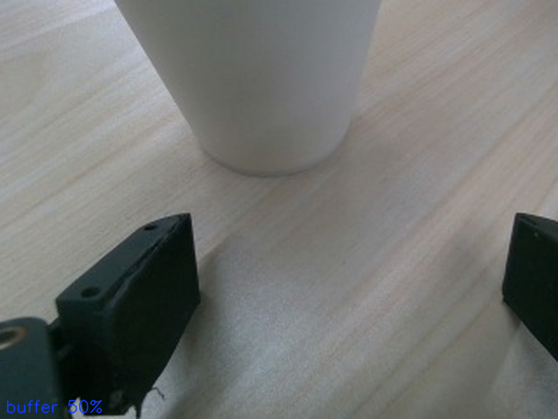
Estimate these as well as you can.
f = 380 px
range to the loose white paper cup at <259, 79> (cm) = 8.6
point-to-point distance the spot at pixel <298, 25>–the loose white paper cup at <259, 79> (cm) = 1.6
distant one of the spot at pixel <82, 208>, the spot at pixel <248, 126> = spot at pixel <82, 208>
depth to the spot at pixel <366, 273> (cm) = 10.4
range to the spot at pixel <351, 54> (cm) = 9.2
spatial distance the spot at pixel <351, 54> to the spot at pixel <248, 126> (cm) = 3.2
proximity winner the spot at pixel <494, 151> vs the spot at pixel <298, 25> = spot at pixel <298, 25>
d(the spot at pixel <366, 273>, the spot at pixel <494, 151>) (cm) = 6.2
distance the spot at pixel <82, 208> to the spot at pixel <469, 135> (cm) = 12.9
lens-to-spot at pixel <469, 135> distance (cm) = 12.4
